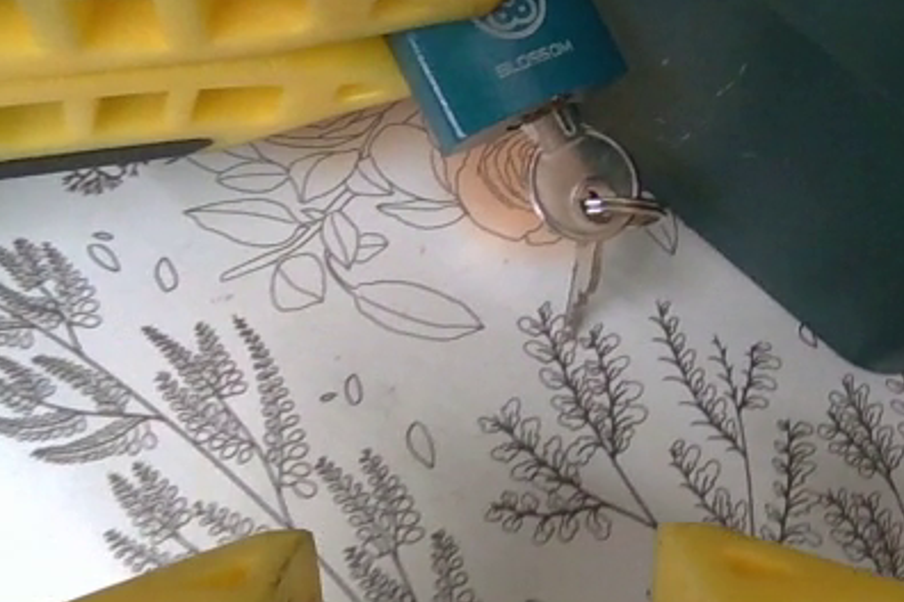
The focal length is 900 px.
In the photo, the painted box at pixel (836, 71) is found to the right of the gripper.
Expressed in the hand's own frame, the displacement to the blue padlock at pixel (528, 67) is 0 centimeters to the right, 5 centimeters up and 3 centimeters forward.
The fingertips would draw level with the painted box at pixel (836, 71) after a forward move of 2 centimeters.
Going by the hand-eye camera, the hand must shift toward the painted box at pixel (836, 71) up.
